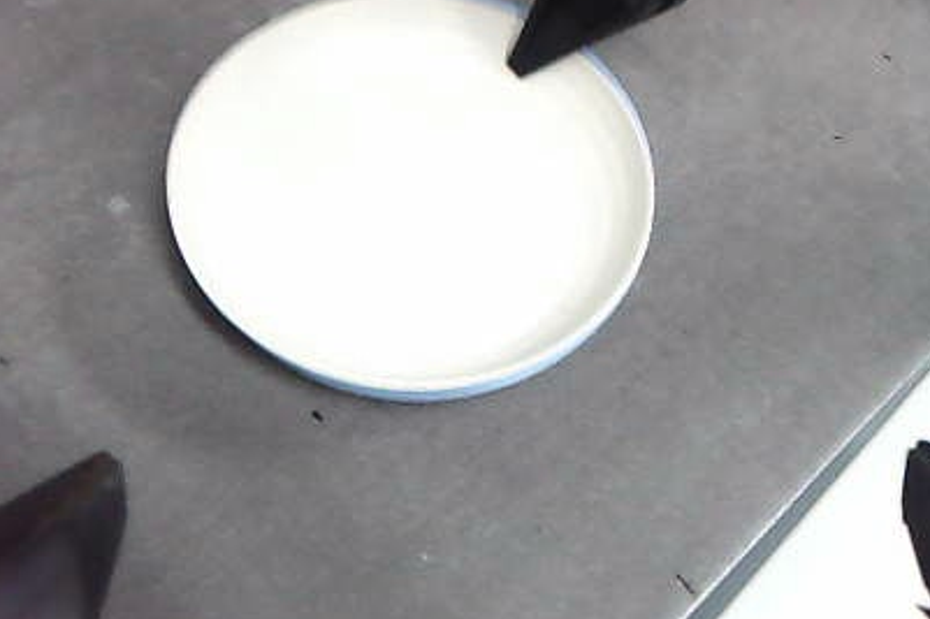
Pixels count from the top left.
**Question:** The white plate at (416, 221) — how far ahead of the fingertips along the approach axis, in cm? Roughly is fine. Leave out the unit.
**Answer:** 35

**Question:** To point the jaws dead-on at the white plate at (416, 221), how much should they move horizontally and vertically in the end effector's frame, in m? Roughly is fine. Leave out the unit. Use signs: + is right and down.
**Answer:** [-0.05, 0.10]

